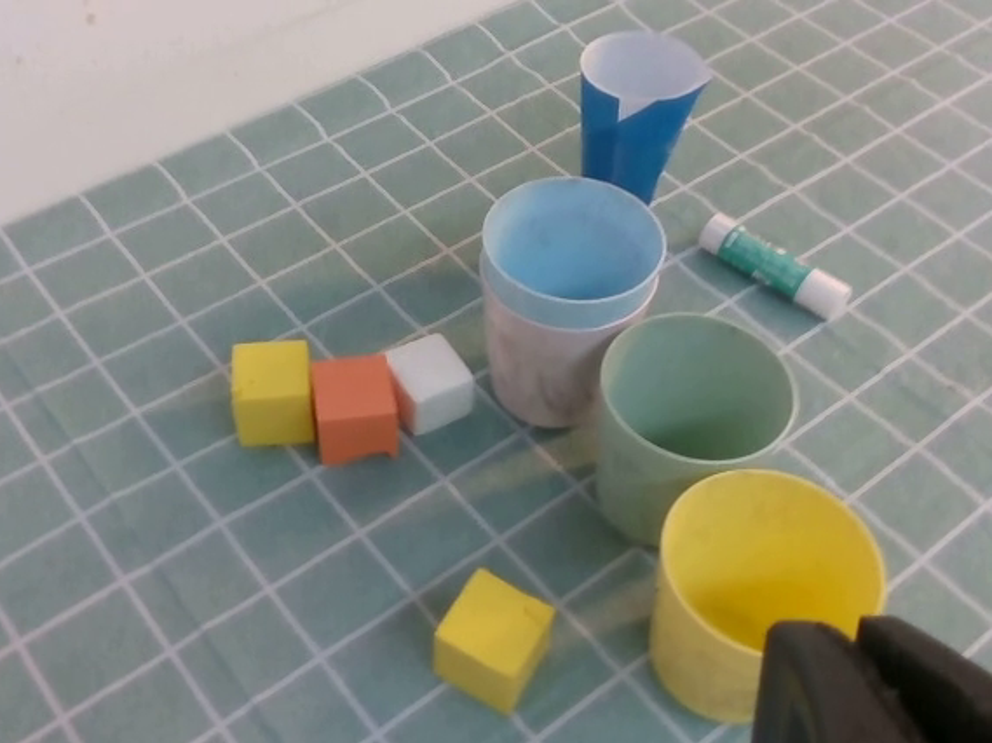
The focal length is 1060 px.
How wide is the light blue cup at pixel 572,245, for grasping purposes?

The light blue cup at pixel 572,245 has a width of 7.7 centimetres.

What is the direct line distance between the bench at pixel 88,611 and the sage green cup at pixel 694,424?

Going straight from the bench at pixel 88,611 to the sage green cup at pixel 694,424 covers 27.8 centimetres.

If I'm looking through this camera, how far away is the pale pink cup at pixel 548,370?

Judging by eye, the pale pink cup at pixel 548,370 is 46.3 centimetres from the camera.

